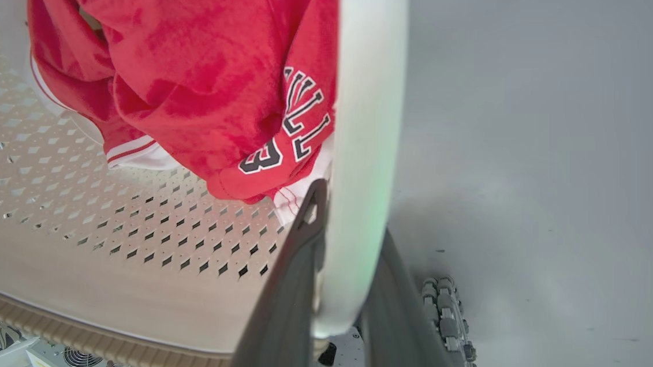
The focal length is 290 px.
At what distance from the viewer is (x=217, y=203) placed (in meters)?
0.21

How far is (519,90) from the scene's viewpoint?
0.32 meters

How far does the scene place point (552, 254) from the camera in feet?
1.25

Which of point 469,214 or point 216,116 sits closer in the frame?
point 216,116

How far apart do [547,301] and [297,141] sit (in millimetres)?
473

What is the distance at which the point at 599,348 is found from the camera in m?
0.42

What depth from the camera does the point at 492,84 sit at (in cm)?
32.3

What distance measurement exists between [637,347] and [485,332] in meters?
0.22

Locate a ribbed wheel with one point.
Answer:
(444, 311)

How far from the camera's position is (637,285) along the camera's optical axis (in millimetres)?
366

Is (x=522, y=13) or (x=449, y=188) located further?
(x=449, y=188)

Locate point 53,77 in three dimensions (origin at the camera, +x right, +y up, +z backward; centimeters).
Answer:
(-18.7, 7.3, -18.8)

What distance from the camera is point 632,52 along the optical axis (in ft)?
0.90

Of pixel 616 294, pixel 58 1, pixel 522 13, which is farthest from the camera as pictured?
pixel 616 294

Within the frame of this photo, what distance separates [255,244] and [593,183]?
400 mm

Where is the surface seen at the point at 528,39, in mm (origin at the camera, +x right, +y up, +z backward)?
(226, 161, -300)

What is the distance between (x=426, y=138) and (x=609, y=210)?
245 mm

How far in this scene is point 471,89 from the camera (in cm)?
33.1
